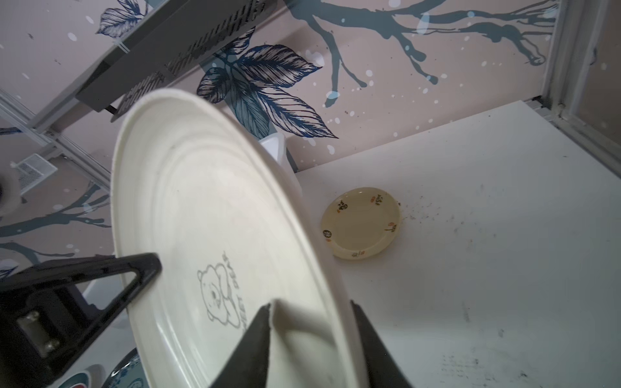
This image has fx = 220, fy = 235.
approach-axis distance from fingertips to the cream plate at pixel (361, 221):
28.5 centimeters.
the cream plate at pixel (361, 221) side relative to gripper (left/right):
Right.
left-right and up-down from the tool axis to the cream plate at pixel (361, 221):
Right 10.3 centimeters, then down 14.9 centimeters.
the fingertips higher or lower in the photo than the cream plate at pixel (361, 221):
Lower.
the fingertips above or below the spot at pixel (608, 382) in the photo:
Above.
